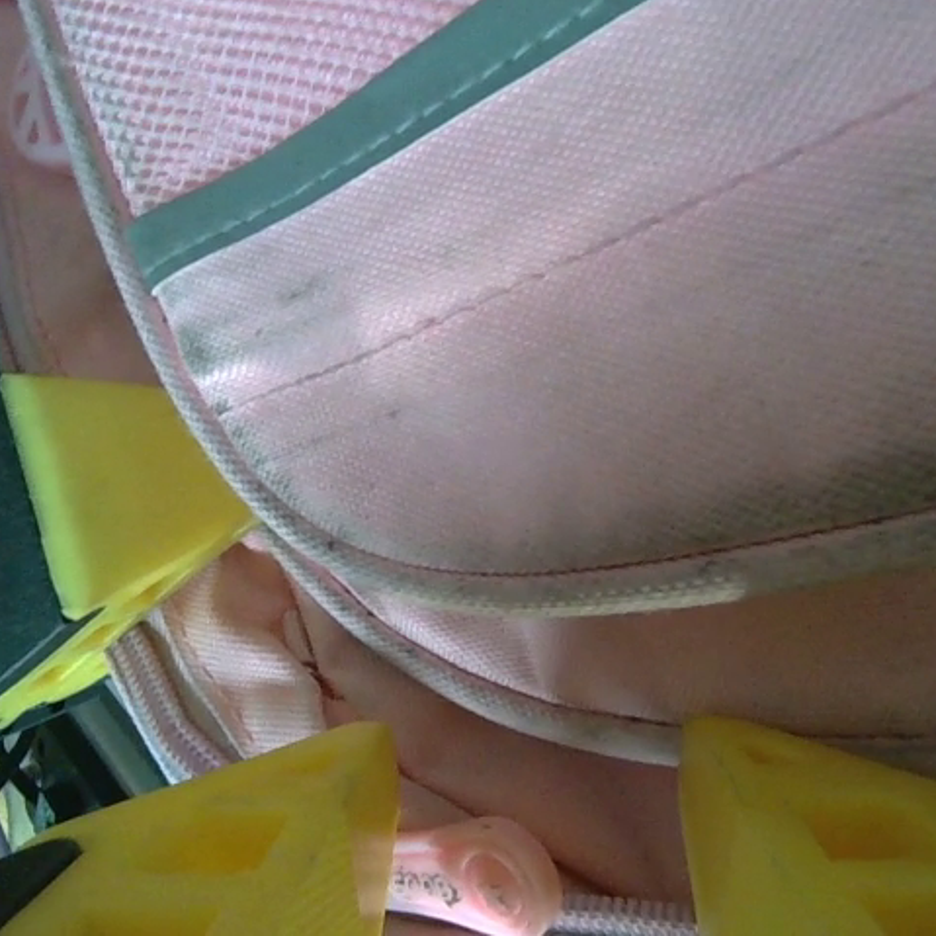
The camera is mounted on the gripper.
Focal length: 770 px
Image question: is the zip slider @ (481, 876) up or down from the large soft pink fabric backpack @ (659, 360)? down
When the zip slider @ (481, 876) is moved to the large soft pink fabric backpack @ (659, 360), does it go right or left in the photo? right
